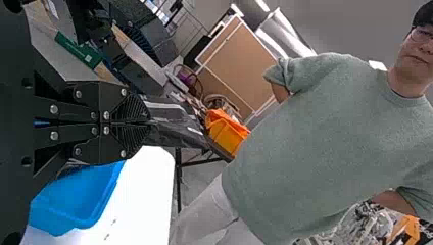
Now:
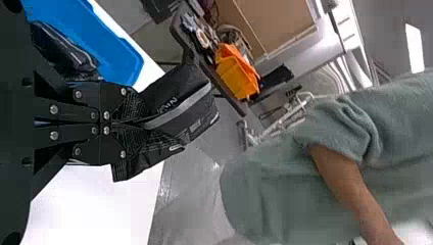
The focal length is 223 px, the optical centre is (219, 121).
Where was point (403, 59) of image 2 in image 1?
hidden
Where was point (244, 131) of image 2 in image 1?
hidden
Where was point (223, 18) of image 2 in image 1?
[207, 90]
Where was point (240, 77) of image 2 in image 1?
[232, 136]
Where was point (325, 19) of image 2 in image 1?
hidden
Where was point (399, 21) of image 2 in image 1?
[362, 60]
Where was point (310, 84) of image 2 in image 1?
hidden
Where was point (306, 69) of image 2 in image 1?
hidden
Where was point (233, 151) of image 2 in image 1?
hidden
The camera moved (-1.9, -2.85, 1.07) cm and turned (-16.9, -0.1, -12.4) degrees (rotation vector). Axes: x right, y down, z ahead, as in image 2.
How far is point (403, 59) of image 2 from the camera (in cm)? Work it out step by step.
In image 1: hidden, so can't triangulate
Depth by eye ≈ 361.4 cm
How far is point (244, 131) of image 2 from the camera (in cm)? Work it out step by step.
In image 1: hidden, so can't triangulate
Depth by eye ≈ 343.8 cm
